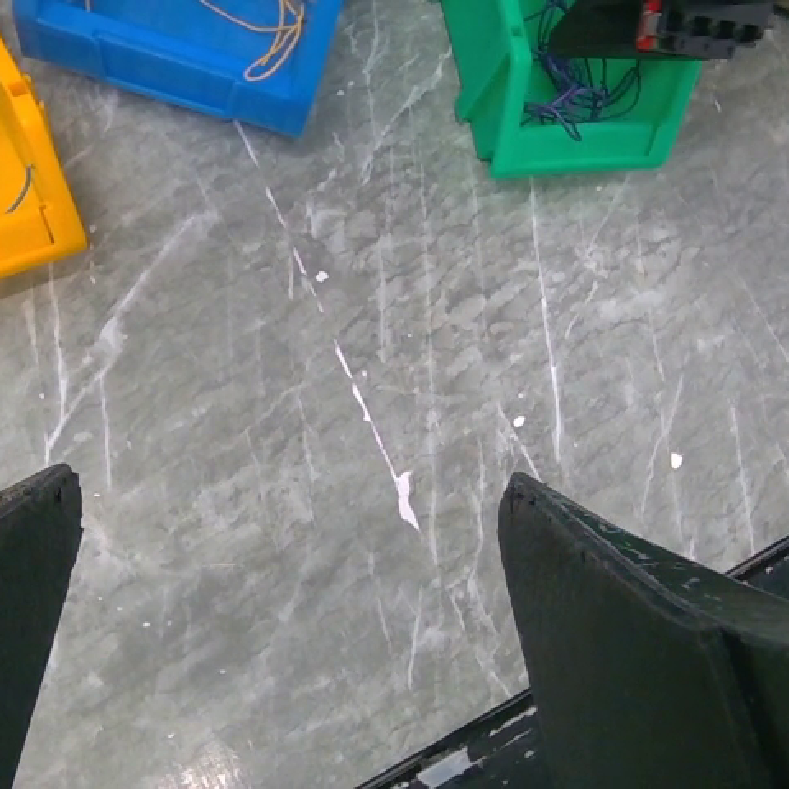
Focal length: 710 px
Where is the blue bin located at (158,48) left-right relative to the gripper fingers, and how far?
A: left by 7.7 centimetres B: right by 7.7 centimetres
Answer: A
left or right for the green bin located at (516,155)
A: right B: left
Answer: A
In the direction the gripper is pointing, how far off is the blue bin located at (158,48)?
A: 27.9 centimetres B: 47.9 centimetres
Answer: A
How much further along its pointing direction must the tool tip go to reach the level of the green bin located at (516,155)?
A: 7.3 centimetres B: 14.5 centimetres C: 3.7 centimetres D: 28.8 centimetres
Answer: D
